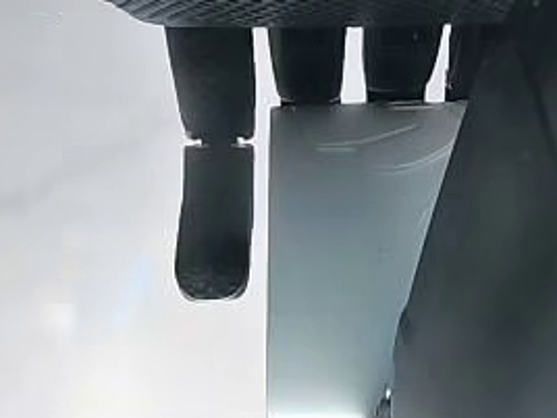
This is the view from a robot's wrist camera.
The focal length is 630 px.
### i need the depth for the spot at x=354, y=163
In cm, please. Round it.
13 cm.

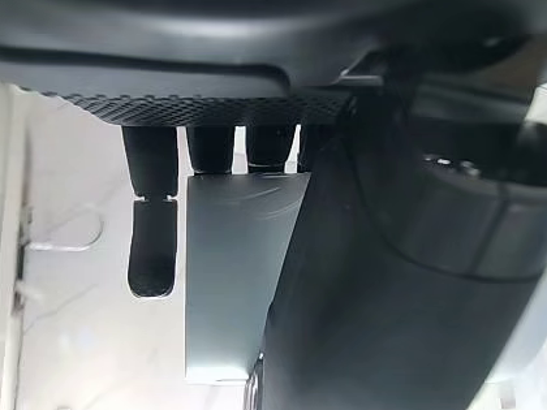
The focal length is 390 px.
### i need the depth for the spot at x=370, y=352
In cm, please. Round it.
7 cm.

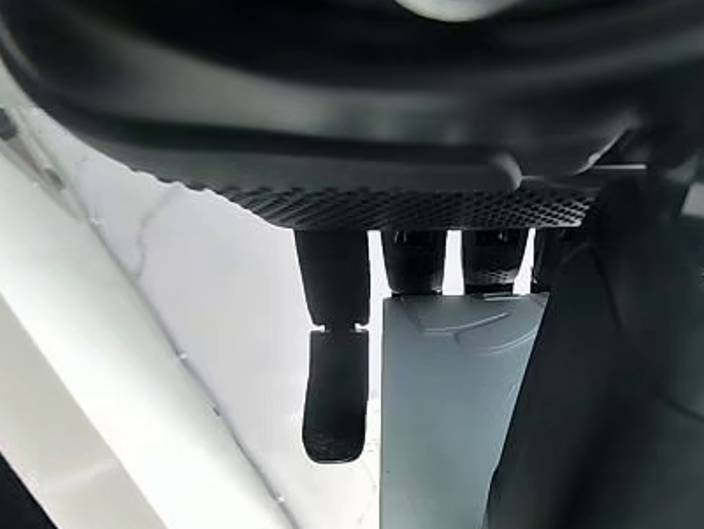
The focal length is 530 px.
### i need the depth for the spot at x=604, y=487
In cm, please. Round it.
6 cm.

